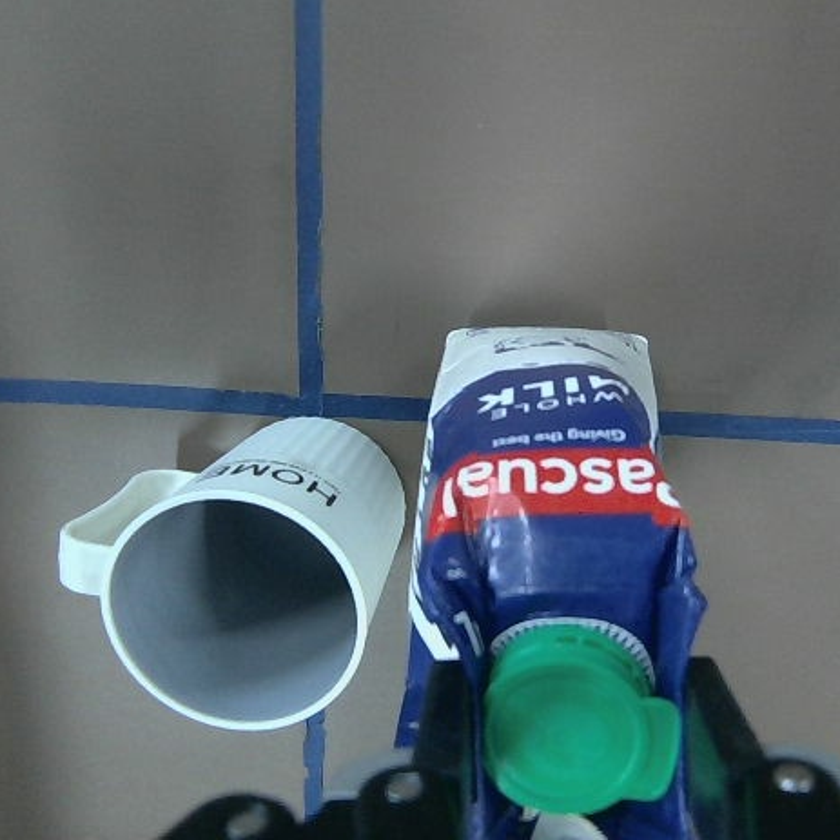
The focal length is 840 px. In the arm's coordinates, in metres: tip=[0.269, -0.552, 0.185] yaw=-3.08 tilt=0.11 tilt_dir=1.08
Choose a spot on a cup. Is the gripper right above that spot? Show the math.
Cup: at (238, 576)
Going straight down, the gripper lands at: (573, 714)
Offset right in the image ≈ -0.133 m
Offset up in the image ≈ -0.042 m, ignoring height (the point only appears above the landing spot because of the viewpoint)
Image right, in the arm's axes = (cos(yaw), sin(yaw)) = (cos(-3.08), sin(-3.08)) = (-0.998, -0.062)
Image up, in the arm's axes = (-sin(yaw), cos(yaw)) = (0.062, -0.998)
Move = offset right × image right + offset up × image up = -0.133 × (-0.998, -0.062) + (-0.042) × (0.062, -0.998) = (0.130, 0.050) m
Goal = tip + move = (0.269, -0.552) + (0.130, 0.050) = (0.399, -0.502) m
Distance to move = √(0.130² + 0.050²) = 0.139 m
Lined up (within 0.02 m)? 0.139 ≥ 0.02, so no
